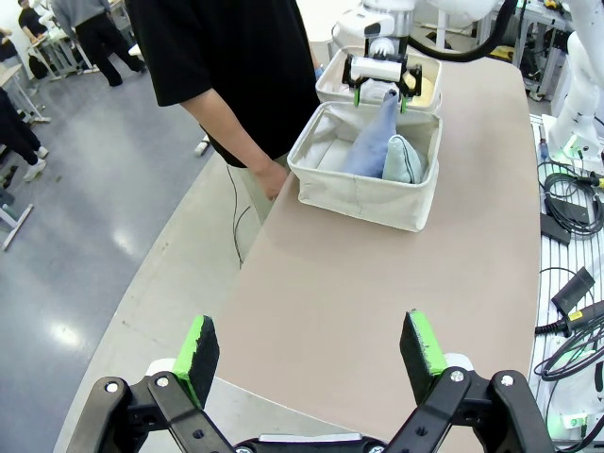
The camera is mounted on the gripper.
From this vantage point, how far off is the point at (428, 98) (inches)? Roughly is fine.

29 in

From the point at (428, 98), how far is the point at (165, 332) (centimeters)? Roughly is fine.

151 cm

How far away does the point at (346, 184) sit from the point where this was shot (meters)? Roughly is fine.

0.63 m

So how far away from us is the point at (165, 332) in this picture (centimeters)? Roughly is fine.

155 cm

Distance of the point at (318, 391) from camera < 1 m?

Yes

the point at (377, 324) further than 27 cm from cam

Yes

